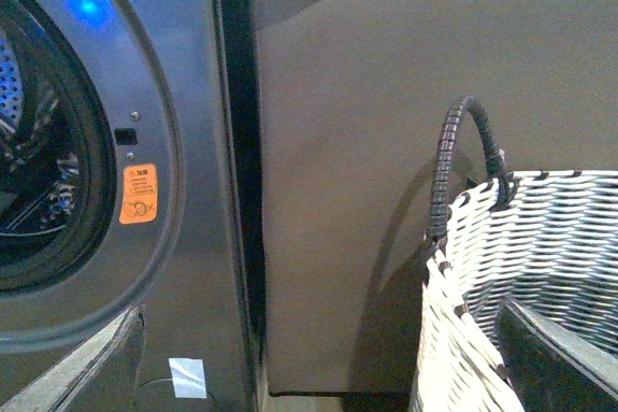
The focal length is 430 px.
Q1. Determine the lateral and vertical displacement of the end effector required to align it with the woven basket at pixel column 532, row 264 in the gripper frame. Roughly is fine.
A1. right: 25 cm, down: 19 cm

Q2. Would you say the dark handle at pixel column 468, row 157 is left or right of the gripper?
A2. right

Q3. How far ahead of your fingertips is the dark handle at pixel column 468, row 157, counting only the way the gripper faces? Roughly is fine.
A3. 28 cm

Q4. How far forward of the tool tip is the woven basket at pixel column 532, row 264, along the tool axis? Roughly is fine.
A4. 27 cm

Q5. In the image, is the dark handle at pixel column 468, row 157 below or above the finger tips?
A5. above

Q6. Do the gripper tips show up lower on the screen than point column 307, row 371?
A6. no

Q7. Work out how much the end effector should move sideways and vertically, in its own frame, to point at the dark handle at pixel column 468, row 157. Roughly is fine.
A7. right: 16 cm, down: 8 cm

